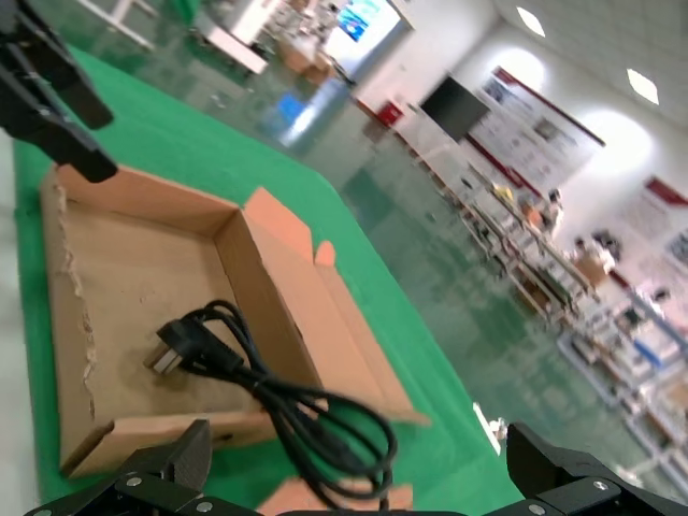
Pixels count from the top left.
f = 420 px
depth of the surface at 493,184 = 584.6 cm
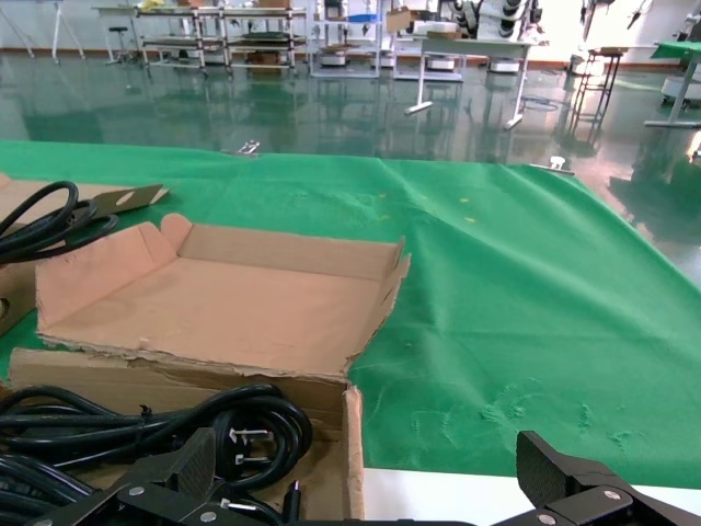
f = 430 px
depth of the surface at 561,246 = 47.4 cm
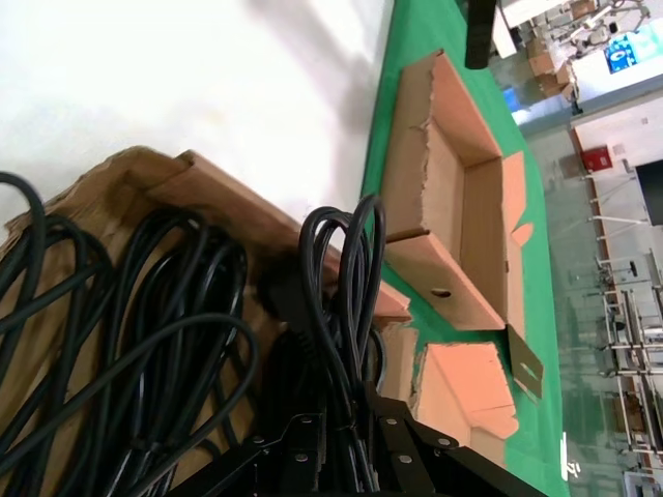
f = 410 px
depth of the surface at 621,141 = 572.0 cm
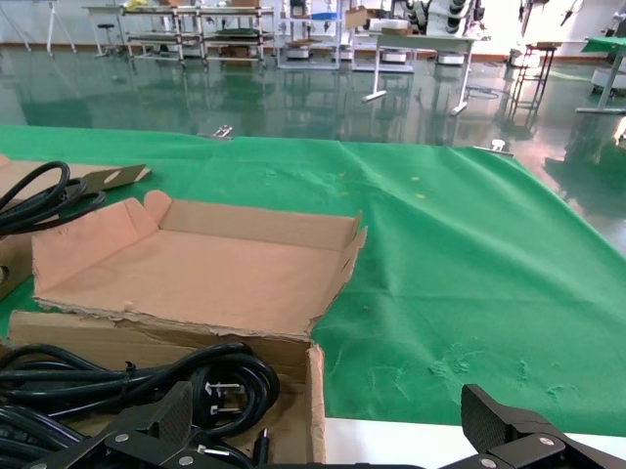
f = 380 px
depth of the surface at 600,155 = 262.9 cm
